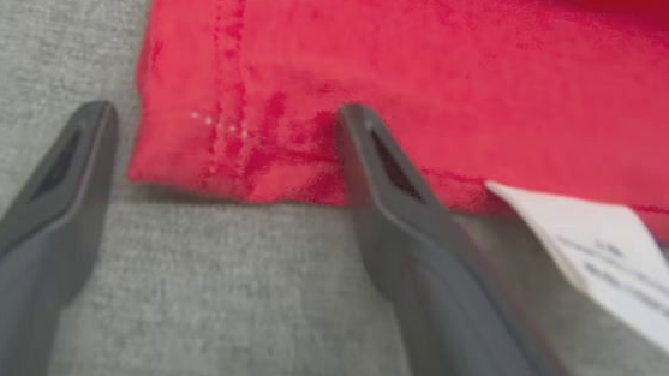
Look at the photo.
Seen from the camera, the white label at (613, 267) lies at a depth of 10 cm.
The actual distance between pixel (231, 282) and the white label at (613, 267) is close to 6 cm.
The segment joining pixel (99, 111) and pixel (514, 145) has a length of 8 cm.
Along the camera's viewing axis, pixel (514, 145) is 12 cm out.
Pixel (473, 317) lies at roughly 7 cm from the camera.
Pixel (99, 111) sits 9 cm from the camera.
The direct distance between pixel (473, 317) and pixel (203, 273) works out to 4 cm.
